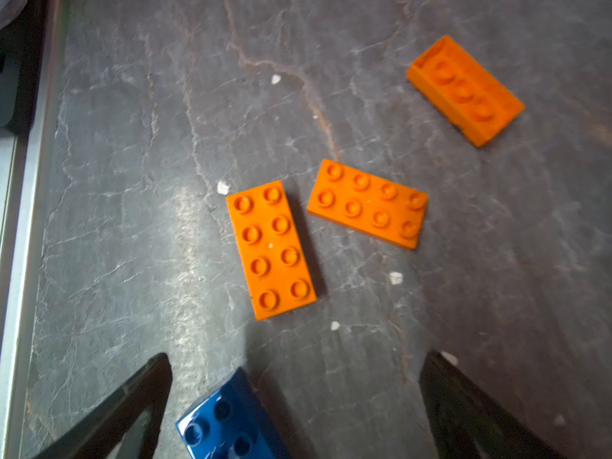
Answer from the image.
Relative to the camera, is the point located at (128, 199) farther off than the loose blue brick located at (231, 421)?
Yep.

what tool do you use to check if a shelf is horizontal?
a spirit level

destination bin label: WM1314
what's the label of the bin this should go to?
WM1314

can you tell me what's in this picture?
a few toy building bricks are scattered on a worn, cracked grey surface, with two dark gripper fingers at the bottom of the view.

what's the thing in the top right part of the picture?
an orange toy brick

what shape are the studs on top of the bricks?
they're round, like little hollow cylinders.

